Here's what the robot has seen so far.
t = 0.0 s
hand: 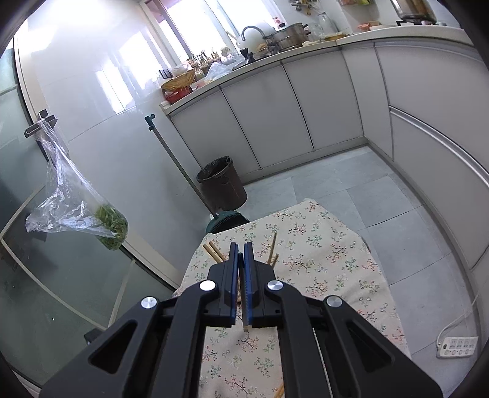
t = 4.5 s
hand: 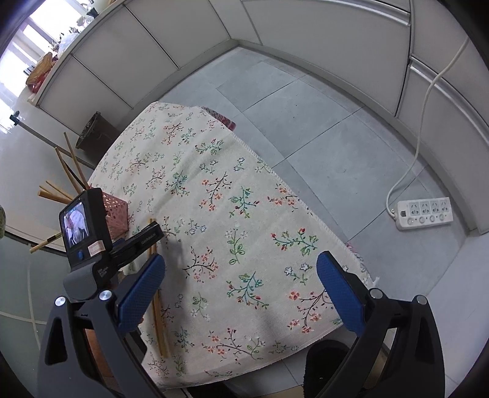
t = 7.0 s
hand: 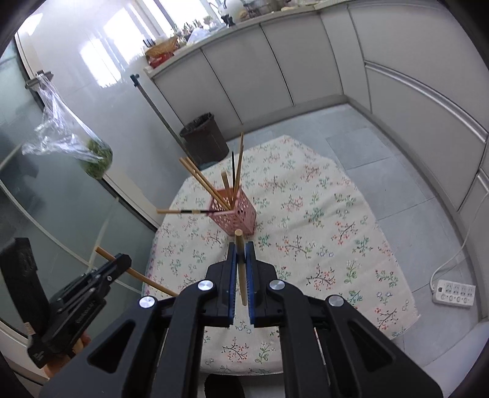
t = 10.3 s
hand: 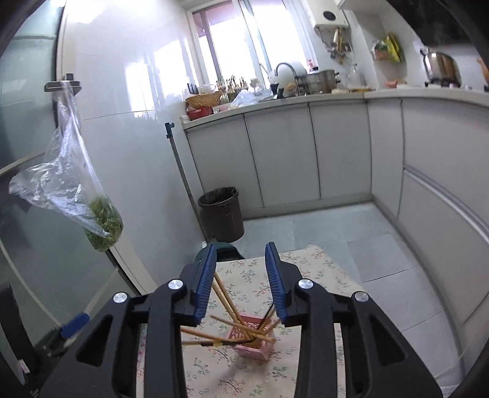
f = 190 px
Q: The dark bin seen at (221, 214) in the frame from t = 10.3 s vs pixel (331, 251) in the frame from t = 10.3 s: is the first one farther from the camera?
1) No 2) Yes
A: 2
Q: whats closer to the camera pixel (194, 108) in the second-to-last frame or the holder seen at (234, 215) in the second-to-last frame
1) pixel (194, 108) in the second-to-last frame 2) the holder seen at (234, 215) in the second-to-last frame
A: 2
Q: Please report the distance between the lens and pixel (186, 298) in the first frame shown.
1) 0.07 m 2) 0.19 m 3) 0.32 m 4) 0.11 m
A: 1
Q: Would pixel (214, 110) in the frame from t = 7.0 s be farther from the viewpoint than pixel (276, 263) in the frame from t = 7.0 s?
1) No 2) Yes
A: 2
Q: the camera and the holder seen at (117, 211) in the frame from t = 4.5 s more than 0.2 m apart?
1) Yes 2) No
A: 1
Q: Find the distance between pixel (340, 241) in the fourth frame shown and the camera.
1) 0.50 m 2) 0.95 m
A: 2
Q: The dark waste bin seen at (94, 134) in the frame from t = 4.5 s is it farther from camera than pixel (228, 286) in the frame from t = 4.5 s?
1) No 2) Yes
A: 2
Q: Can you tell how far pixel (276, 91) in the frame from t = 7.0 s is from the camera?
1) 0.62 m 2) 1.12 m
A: 2
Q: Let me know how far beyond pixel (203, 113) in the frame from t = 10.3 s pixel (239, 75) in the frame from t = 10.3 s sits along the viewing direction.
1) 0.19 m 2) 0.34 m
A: 2
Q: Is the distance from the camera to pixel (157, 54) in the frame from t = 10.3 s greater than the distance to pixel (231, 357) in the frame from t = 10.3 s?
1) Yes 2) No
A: 1
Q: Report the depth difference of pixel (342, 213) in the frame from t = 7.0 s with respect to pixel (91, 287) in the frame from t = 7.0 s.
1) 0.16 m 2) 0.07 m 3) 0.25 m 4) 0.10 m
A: 3
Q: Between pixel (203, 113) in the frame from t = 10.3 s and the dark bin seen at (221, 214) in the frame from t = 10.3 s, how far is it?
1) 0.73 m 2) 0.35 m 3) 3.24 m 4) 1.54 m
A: 1
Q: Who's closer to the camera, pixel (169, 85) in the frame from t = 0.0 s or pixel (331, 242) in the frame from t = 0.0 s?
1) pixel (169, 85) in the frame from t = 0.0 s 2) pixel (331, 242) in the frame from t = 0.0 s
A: 2
